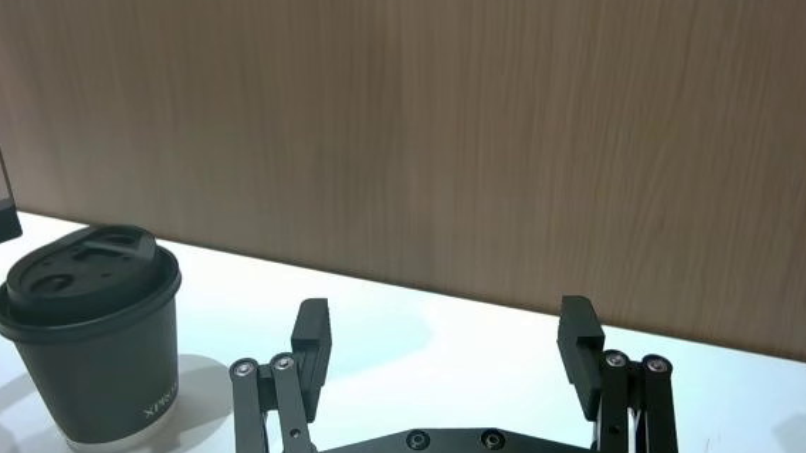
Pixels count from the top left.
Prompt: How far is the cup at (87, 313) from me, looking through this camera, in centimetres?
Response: 26.6

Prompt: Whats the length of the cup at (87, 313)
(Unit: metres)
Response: 0.117

